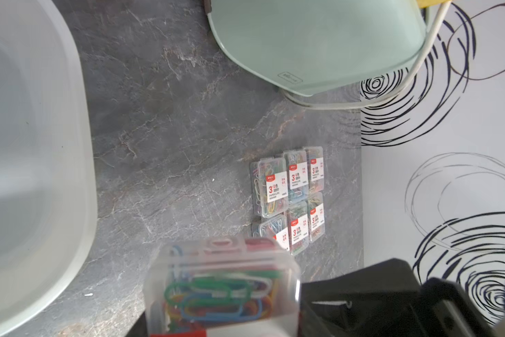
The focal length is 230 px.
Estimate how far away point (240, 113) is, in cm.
29.1
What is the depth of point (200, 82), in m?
0.249
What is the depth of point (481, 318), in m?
0.116
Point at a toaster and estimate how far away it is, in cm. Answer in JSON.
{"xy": [308, 22], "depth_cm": 19.8}
